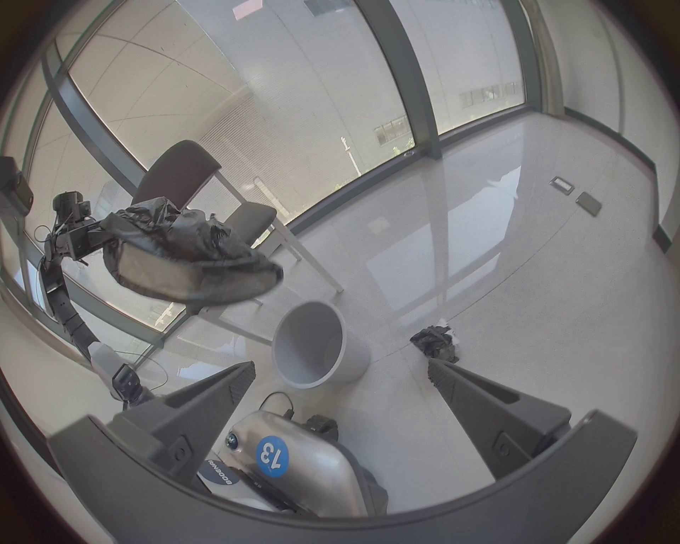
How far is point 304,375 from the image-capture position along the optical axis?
481mm

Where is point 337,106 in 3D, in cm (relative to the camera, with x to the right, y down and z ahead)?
(-0.8, -87.9, 77.3)

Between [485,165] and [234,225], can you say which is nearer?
[234,225]

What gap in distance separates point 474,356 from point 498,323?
0.413 ft

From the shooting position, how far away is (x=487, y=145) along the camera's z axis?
816 mm

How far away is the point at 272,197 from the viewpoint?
40.53 inches

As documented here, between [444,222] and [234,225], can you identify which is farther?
[444,222]

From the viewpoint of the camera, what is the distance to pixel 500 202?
0.605 m

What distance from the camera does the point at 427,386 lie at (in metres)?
0.438

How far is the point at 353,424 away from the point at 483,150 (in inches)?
60.03

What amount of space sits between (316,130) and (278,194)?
1.403 ft

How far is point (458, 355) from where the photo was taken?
1.442 ft

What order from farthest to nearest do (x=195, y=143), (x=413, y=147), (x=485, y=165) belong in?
(x=413, y=147) → (x=485, y=165) → (x=195, y=143)

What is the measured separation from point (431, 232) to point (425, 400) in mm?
618

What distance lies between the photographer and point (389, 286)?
67.0 cm

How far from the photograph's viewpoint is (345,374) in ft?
1.437

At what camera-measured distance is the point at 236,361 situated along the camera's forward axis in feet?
2.733

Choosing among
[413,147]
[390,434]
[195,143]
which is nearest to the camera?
[390,434]

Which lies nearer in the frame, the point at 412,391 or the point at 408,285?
the point at 412,391

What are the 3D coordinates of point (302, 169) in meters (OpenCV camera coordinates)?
(-0.214, -0.592, 0.974)

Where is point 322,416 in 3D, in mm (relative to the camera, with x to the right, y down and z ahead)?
(-51, 450, 476)

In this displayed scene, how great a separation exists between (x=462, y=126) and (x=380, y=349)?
1558 mm

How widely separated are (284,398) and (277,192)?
3.499 feet
